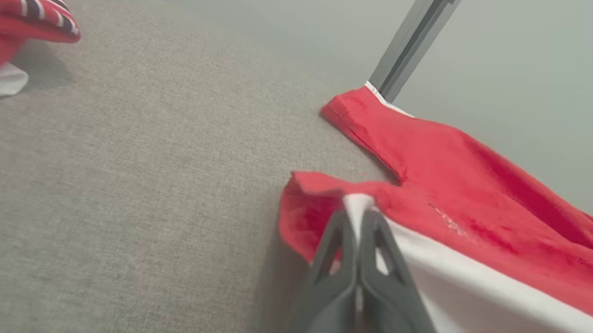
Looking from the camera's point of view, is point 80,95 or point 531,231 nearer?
point 80,95

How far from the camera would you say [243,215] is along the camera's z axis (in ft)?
0.706

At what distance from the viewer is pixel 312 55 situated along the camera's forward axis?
726 mm

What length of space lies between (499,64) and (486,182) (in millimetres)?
488

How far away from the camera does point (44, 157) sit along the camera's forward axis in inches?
7.71

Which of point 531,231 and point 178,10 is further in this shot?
point 178,10

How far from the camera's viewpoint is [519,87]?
29.32 inches

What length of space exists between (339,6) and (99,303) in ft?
2.051

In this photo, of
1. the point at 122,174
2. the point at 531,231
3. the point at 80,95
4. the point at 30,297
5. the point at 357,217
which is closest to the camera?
the point at 357,217

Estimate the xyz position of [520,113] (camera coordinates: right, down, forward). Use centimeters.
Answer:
(45.7, -11.2, 77.4)

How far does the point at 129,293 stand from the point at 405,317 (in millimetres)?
131

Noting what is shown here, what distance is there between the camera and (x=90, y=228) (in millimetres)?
179

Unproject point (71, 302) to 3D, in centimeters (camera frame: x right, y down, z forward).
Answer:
(-8.0, 5.0, 15.6)

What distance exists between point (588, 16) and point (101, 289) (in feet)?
2.752

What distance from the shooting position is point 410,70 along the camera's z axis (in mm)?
748

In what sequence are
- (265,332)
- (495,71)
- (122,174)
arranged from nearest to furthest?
1. (265,332)
2. (122,174)
3. (495,71)

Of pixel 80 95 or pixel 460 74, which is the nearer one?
pixel 80 95

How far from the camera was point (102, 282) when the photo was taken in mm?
165

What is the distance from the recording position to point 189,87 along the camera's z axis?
0.287 metres

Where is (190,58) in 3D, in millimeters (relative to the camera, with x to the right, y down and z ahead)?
(-76, -79, 321)

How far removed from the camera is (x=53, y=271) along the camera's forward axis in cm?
16.1

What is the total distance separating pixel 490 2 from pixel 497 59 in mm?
106

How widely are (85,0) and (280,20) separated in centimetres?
40.9
